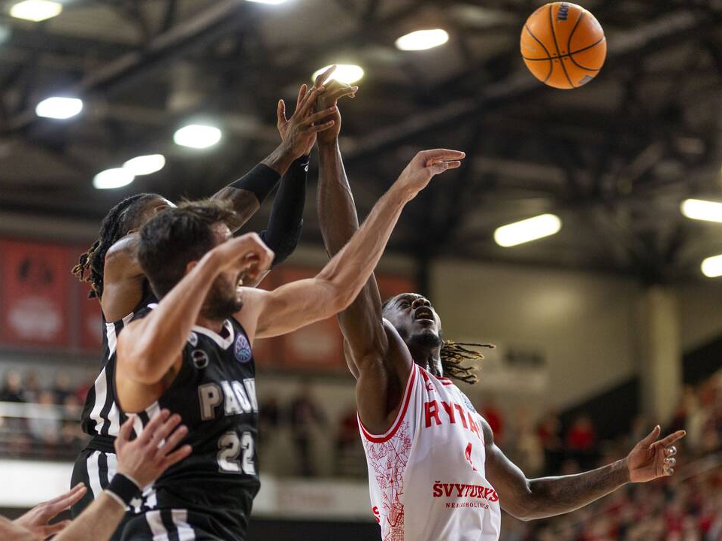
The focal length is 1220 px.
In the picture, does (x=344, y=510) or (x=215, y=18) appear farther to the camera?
(x=344, y=510)

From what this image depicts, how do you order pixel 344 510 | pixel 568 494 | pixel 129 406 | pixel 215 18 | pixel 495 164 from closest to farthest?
1. pixel 129 406
2. pixel 568 494
3. pixel 215 18
4. pixel 344 510
5. pixel 495 164

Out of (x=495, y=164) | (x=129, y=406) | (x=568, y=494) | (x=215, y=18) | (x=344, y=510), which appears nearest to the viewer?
(x=129, y=406)

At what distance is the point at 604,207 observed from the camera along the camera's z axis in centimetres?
2435

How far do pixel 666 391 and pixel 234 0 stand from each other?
52.2 feet

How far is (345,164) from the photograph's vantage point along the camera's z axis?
69.8 feet

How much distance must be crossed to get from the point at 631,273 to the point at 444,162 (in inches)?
971

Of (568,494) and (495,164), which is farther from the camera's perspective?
(495,164)

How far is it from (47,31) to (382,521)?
1502 centimetres

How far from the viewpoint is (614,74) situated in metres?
20.1

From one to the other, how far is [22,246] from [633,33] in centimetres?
1176

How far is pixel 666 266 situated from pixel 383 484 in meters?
23.7

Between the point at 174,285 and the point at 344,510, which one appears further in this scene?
the point at 344,510

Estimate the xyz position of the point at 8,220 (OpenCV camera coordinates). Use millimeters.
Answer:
(-6489, -921, 22480)

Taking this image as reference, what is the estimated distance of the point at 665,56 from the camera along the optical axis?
2051 cm

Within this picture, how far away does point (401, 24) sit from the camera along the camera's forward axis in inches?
694

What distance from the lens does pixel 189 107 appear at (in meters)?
20.1

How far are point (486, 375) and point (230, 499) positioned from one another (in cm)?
2304

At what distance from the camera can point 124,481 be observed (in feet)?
12.6

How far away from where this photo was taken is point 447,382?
589cm

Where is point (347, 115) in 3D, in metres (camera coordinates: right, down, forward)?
(-0.23, -2.77, 21.81)

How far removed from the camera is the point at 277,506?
19784 mm

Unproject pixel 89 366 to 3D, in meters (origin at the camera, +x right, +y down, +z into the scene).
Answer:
(-5.02, 1.77, 22.57)
